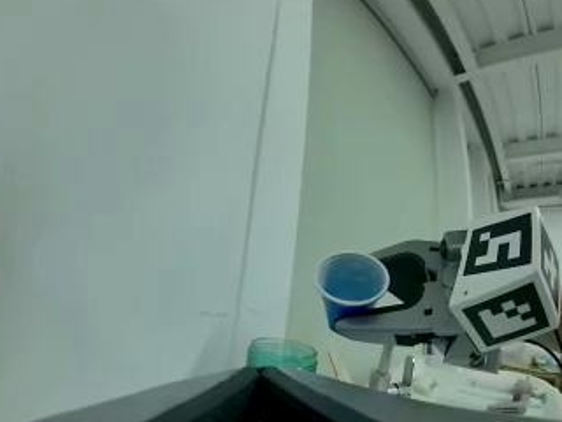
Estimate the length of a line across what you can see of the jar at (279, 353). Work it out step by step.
Physical size ≈ 6.1 cm
Opposite edges: (248, 351), (317, 356)
Size in the image = sqrt((317 - 248)^2 + (356 - 351)^2) = 69 px
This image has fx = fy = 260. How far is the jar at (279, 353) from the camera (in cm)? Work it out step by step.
Depth = focal length * physical size / size in the image = 260 * 6.1 / 69 = 23.0 cm
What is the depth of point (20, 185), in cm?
20.0
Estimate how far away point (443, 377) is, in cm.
70.7
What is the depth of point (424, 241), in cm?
24.8
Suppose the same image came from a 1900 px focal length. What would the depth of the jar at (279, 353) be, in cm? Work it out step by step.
Depth = focal length * physical size / size in the image = 1900 * 6.1 / 69 = 168.0 cm
